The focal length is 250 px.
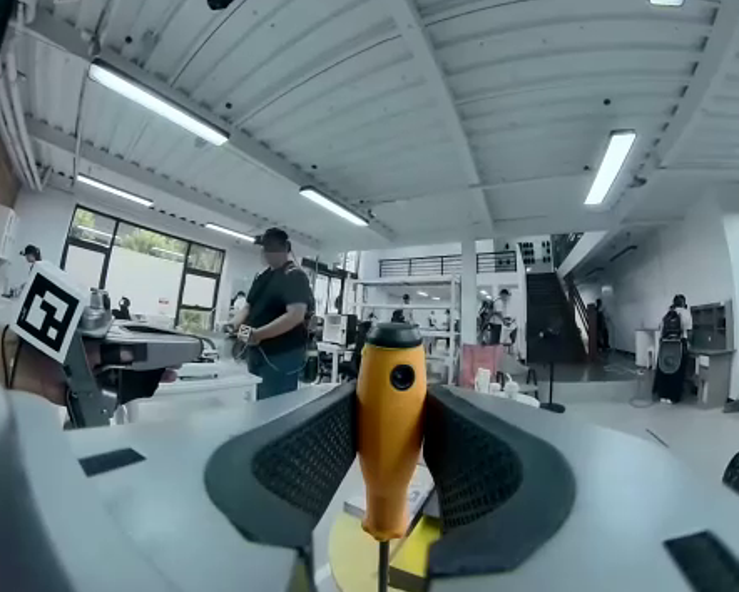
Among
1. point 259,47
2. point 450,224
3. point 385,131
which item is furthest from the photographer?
point 450,224

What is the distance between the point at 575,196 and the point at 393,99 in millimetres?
2923

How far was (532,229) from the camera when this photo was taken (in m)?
3.678

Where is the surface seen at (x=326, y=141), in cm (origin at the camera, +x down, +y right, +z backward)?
(-160.9, -47.3, -236.4)

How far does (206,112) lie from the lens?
1877 mm

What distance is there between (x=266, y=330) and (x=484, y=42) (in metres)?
2.329

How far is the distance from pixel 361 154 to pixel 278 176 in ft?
3.511

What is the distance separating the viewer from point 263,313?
5.481 ft

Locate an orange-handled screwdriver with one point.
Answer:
(390, 420)

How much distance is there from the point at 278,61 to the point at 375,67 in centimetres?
73.9

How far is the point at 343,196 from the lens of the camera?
3670 millimetres

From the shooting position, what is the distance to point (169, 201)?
4171 millimetres

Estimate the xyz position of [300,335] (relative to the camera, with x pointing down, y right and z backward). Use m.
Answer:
(0.269, -0.469, -1.706)

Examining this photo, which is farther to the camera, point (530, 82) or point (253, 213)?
point (253, 213)

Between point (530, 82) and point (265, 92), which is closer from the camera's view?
point (530, 82)

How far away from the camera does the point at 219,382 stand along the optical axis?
1393 mm

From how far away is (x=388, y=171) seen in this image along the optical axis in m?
2.854

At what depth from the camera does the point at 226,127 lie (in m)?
2.080
